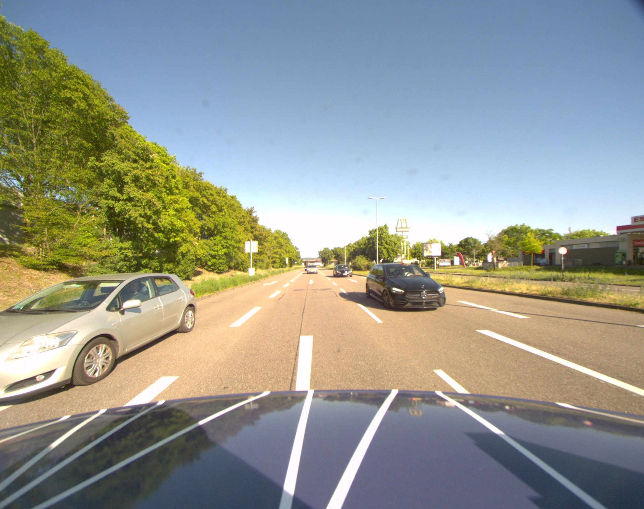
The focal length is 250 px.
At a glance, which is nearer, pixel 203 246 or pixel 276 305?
pixel 276 305

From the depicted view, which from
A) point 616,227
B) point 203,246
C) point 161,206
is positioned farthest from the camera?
point 616,227

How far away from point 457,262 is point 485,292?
2225 inches

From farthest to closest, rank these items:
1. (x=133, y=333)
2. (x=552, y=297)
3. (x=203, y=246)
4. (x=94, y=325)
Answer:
(x=203, y=246) > (x=552, y=297) > (x=133, y=333) > (x=94, y=325)

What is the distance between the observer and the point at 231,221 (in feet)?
86.6

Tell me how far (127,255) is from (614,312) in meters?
19.5

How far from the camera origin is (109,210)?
13.1 metres

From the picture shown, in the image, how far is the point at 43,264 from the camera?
10959mm

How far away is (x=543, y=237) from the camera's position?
62848 millimetres

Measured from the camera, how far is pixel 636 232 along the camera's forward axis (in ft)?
117

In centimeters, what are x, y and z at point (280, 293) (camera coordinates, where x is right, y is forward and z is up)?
(-249, 1453, -232)

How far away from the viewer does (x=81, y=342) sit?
3116mm

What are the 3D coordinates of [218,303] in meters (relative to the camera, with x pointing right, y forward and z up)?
(-4.97, 11.49, -2.31)

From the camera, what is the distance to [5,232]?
1051 inches

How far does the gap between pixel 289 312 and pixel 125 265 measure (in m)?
10.6

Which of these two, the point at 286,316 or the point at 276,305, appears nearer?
the point at 286,316

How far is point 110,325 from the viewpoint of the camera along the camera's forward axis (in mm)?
3661

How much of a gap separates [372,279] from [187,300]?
20.8 feet

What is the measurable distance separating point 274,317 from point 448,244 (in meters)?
65.5

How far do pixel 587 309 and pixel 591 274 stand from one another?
83.5 feet

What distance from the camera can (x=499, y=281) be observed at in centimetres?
1349

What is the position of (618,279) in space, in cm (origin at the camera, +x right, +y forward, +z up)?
(2522, 2237, -217)

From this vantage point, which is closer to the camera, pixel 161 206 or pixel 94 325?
pixel 94 325
